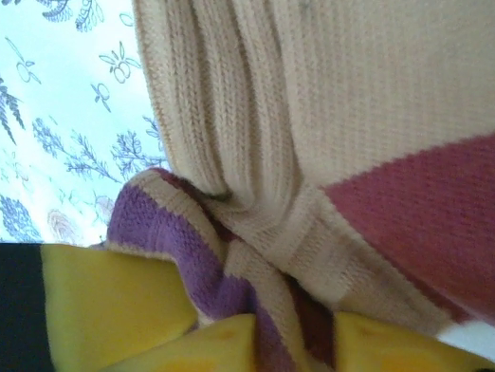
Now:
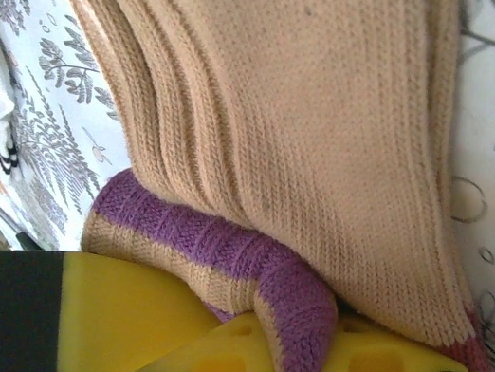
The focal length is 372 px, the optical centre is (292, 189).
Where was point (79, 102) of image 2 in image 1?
[4, 2]
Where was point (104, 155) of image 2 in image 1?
[32, 71]
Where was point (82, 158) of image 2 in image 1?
[0, 82]
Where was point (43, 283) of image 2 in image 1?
moved
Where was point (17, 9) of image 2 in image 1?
out of view
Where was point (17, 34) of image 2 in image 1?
out of view
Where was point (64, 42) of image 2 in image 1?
out of view
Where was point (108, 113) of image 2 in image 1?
[44, 13]
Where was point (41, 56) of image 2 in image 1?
out of view
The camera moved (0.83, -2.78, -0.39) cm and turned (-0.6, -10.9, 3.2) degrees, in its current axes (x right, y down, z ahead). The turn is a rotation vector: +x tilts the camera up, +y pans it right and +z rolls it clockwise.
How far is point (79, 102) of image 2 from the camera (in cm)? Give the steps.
Match in image 1: (4, 2)
Lens distortion: small
Without the rotation = (4, 2) rotated by (0.6, 10.9, -3.2) degrees = (94, 32)
Shift in y = 32 − 102 = -70 px
Pixels from centre = 32 − 189 = -157 px
Depth = (focal length × move down − pixels from centre × move ahead) / shift = (372 × (-2.78) − (-157) × (-0.39)) / (-70) = (-1034.16 − 61.23) / (-70) = -1095.39 / (-70) = 15.6 cm
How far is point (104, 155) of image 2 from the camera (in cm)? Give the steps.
Match in image 1: (32, 71)
Lens distortion: small
Without the rotation = (32, 71) rotated by (0.6, 10.9, -3.2) degrees = (120, 91)
Shift in y = 91 − 155 = -64 px
Pixels from centre = 91 − 189 = -98 px
Depth = (focal length × move down − pixels from centre × move ahead) / shift = (372 × (-2.78) − (-98) × (-0.39)) / (-64) = (-1034.16 − 38.22) / (-64) = -1072.38 / (-64) = 16.8 cm
